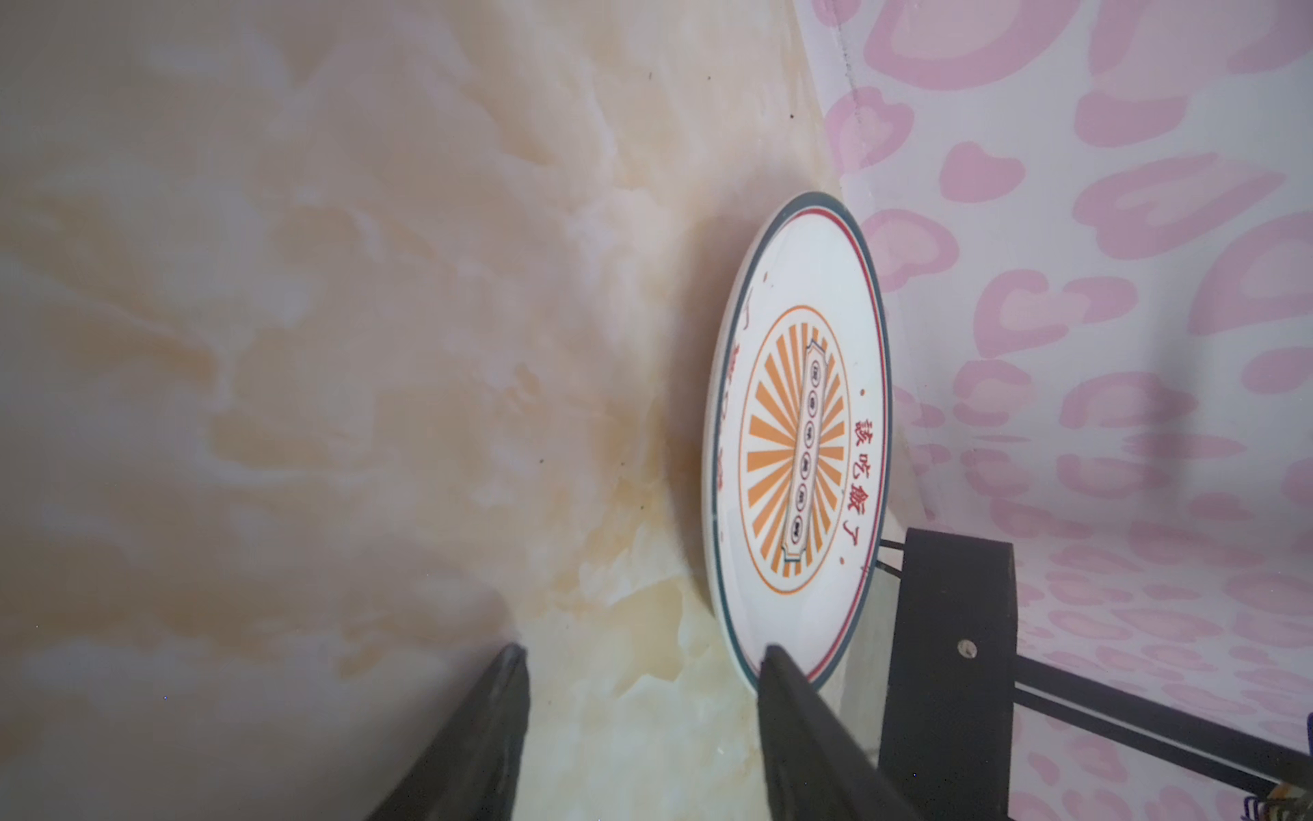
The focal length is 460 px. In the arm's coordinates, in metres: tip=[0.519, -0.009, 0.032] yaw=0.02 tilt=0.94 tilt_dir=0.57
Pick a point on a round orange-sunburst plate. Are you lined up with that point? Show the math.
Round orange-sunburst plate: pixel (795, 446)
Spot straight below the gripper: (564, 640)
Gap right in the image: about 0.122 m
Gap up in the image: about 0.034 m
Image right, in the arm's axes = (cos(yaw), sin(yaw)) = (cos(0.02), sin(0.02)) = (1.000, 0.020)
Image up, in the arm's axes = (-sin(yaw), cos(yaw)) = (-0.020, 1.000)
Move = gap right * image right + gap up * image up = 0.122 * (1.000, 0.020) + 0.034 * (-0.020, 1.000) = (0.121, 0.036) m
New position = tip + move = (0.519, -0.009) + (0.121, 0.036) = (0.640, 0.027) m
Length of the move = sqrt(0.121^2 + 0.036^2) = 0.126 m
Lined up (within 0.02 m)? 0.126 >= 0.02, so no
